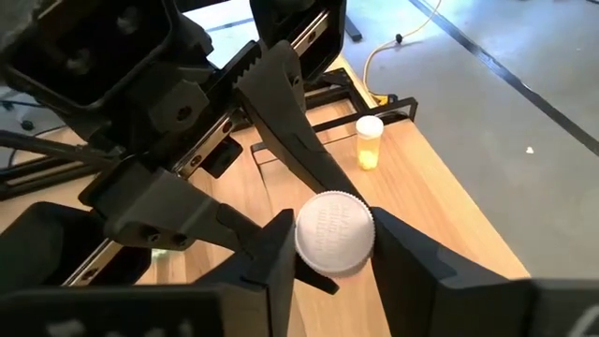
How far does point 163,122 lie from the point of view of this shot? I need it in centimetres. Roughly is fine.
about 11 cm
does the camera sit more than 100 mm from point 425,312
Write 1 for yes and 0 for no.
0
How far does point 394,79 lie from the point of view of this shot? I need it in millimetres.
about 1932 mm
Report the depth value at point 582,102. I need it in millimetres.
about 1636 mm
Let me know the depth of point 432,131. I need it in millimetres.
about 1642 mm
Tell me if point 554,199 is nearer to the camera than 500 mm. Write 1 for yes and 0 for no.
0
